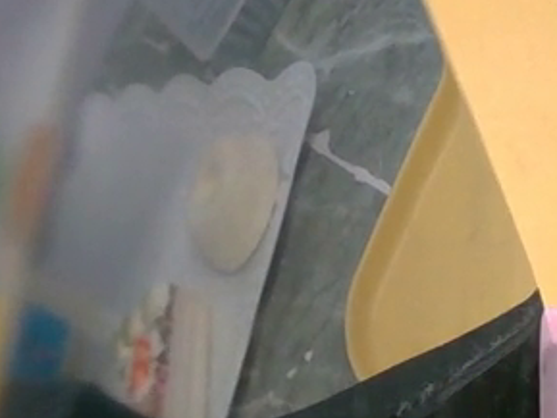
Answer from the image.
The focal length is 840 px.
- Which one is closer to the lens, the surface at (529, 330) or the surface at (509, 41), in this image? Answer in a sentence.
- Comparing the surface at (529, 330) and the surface at (509, 41), the smaller distance from the camera belongs to the surface at (529, 330).
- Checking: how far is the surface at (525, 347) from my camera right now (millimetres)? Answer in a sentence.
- Relative to the camera, the surface at (525, 347) sits at a depth of 109 mm.
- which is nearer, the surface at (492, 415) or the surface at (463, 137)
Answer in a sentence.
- The surface at (492, 415) and the surface at (463, 137) differ in depth, and the closer of them is the surface at (492, 415).
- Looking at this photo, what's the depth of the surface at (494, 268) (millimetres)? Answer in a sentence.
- From the look of it, the surface at (494, 268) is 253 mm from the camera.
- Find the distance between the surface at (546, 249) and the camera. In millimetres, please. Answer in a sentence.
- From the look of it, the surface at (546, 249) is 257 mm from the camera.
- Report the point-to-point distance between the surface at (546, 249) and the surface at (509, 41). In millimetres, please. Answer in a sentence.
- The direct distance between the surface at (546, 249) and the surface at (509, 41) works out to 80 mm.
